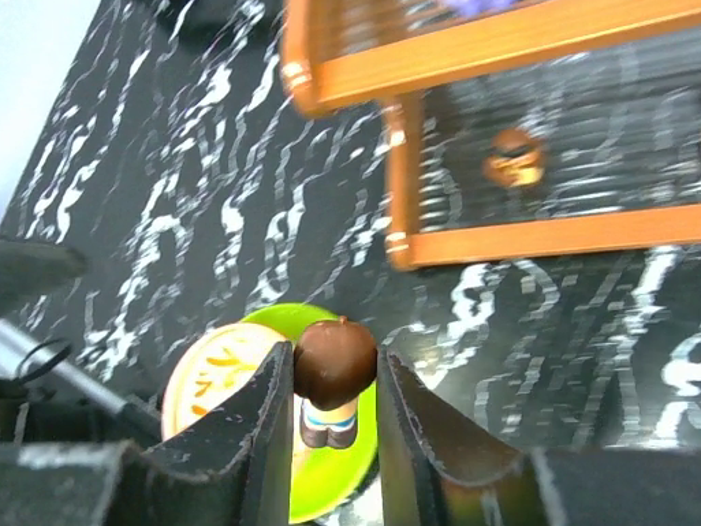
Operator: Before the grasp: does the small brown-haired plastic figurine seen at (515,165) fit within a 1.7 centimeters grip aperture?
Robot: no
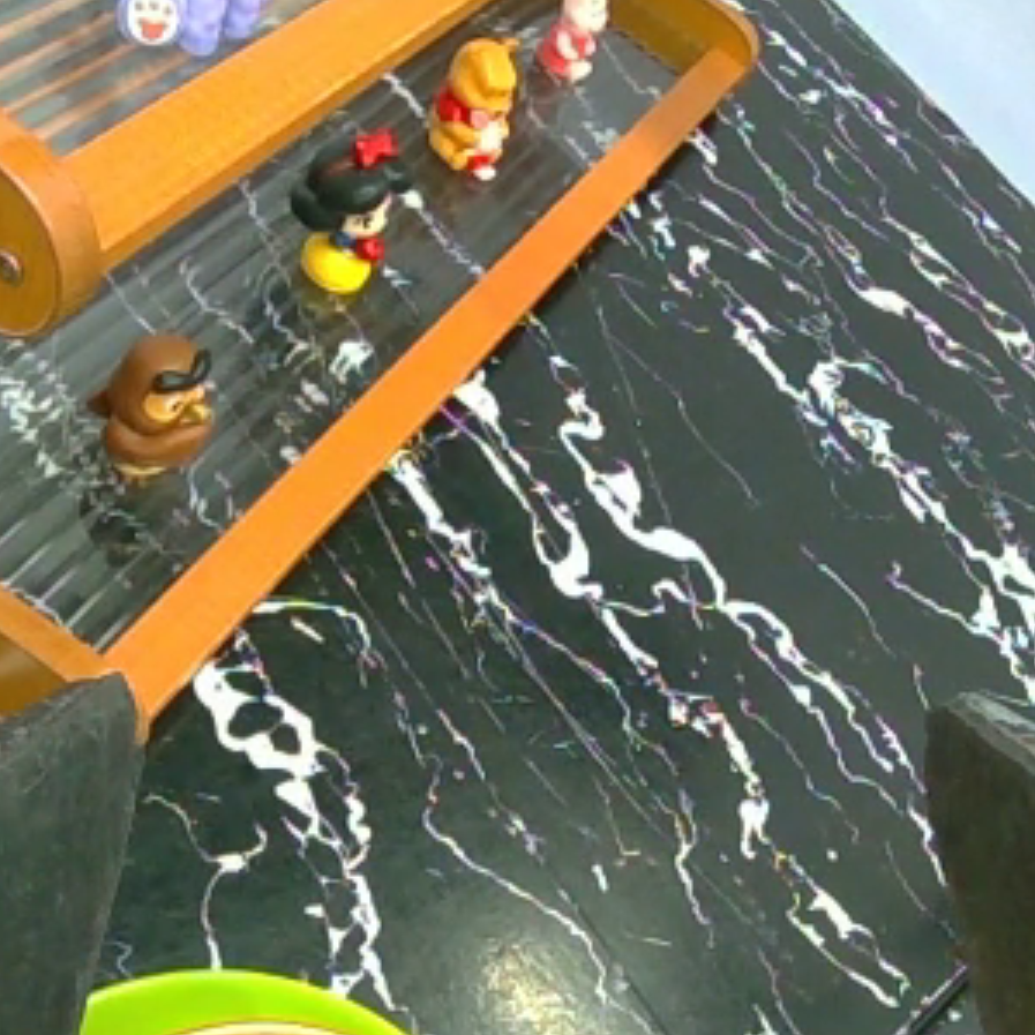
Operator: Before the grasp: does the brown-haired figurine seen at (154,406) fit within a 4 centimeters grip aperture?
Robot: yes
